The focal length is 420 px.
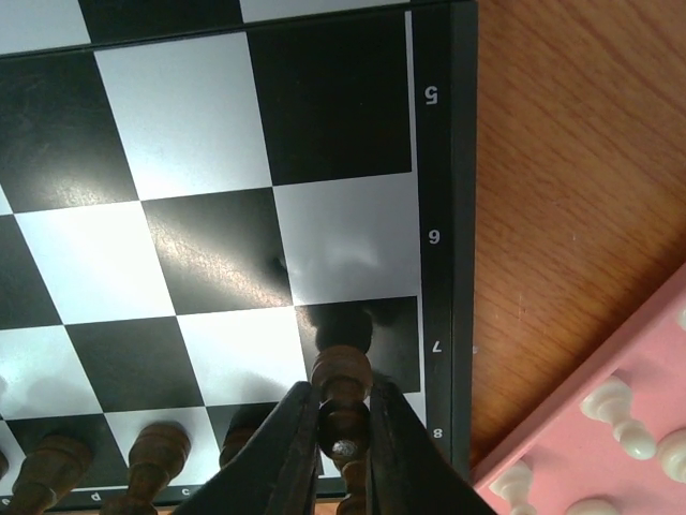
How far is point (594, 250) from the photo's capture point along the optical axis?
11.7 cm

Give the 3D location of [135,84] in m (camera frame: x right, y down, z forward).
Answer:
(-0.044, -0.036, 0.087)

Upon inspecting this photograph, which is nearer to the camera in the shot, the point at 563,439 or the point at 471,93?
the point at 471,93

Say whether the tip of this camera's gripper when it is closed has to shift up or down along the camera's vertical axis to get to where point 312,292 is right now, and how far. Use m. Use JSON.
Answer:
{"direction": "up", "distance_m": 0.025}

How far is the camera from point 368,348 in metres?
0.113

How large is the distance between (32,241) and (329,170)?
0.248 feet

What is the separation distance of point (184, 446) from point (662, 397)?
15.2 centimetres

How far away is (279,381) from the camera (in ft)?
0.389

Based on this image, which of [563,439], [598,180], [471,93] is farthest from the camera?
[563,439]

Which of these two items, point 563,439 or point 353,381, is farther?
point 563,439

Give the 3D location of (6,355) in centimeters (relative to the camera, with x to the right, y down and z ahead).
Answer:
(-9.5, 2.8, 11.7)

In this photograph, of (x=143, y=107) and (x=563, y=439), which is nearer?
(x=143, y=107)

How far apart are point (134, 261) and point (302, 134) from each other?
53 millimetres

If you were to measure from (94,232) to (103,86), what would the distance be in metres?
0.034

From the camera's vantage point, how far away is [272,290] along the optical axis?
4.20 inches

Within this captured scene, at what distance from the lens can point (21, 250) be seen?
0.103 m

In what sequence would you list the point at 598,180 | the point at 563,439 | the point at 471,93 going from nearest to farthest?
the point at 471,93 → the point at 598,180 → the point at 563,439

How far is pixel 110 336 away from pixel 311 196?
0.068 meters

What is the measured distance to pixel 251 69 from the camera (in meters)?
0.085

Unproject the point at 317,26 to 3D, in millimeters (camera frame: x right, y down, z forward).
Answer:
(-5, -45, 82)

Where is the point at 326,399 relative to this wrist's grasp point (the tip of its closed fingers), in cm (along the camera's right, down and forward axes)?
(-0.5, -0.2, -0.2)

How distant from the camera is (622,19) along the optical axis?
0.094m

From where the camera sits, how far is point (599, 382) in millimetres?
120

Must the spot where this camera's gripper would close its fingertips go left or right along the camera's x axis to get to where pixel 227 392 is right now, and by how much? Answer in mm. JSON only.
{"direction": "left", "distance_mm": 34}

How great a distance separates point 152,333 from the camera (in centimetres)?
11.3

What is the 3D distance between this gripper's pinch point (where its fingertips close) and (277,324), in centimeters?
2.9
